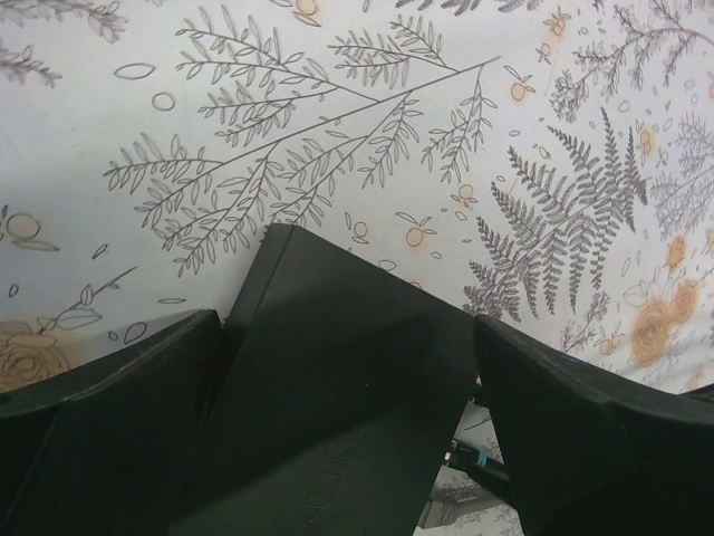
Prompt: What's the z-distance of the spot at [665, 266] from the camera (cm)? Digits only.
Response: 28

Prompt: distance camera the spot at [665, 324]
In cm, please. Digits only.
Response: 29

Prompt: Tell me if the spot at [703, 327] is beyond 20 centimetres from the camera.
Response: Yes.

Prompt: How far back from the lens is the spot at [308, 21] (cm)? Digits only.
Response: 16

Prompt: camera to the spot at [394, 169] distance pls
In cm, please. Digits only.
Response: 18

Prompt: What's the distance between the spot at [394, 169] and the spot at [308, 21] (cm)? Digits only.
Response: 6

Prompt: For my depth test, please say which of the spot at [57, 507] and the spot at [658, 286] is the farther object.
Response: spot at [658, 286]

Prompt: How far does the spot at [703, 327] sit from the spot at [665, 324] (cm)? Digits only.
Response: 5

